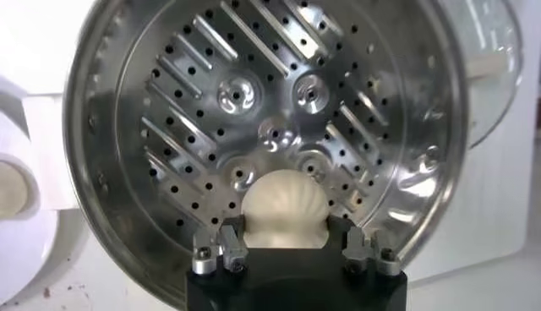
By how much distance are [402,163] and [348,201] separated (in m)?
0.068

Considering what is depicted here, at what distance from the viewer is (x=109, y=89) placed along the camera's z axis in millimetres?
202

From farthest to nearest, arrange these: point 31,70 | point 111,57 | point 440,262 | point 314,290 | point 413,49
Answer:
point 440,262, point 31,70, point 413,49, point 111,57, point 314,290

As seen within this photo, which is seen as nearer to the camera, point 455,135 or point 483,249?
point 455,135

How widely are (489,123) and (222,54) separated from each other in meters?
0.497

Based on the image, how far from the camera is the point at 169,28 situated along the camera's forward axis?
22.8 centimetres

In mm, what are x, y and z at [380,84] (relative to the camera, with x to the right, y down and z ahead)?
(108, -73, 277)

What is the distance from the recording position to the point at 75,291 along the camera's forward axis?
40.1 centimetres

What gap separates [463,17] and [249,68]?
1.339 feet

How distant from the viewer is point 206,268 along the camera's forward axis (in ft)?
0.455

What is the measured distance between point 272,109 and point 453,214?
450mm

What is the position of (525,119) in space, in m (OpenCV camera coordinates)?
(0.463, -0.068, 0.505)

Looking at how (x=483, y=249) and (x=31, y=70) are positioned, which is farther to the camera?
(x=483, y=249)

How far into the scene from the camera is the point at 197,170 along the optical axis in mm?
256

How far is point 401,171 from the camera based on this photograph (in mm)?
284

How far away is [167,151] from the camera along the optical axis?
0.816 ft

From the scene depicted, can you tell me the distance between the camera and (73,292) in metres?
0.400
